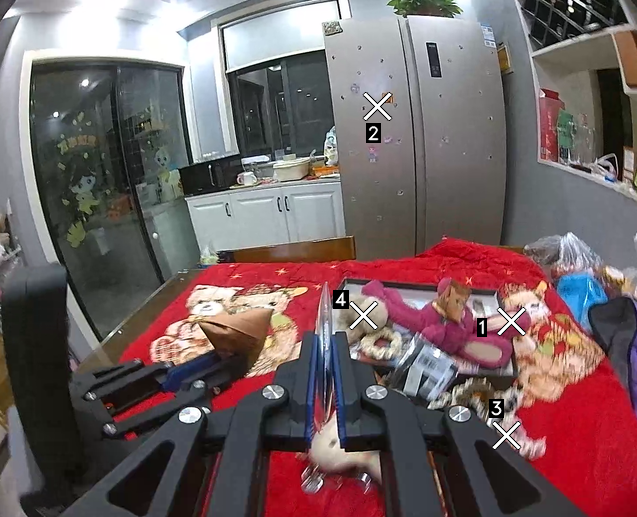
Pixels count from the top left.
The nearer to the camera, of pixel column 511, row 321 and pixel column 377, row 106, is pixel column 511, row 321.
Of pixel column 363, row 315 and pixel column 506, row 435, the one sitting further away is pixel column 363, row 315.
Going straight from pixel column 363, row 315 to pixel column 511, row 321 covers 23.1 cm.
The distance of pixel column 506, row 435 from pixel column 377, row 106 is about 133.9 cm.
